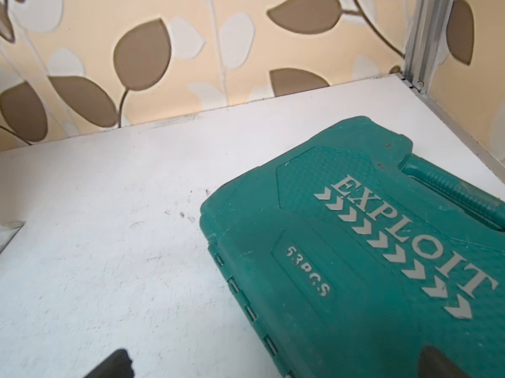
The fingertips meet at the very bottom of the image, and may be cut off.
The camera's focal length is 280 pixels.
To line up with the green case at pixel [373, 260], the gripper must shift right.
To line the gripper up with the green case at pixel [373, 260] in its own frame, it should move 6.5 centimetres right and 2.1 centimetres down.
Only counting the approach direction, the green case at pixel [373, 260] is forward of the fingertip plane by 8.4 centimetres.
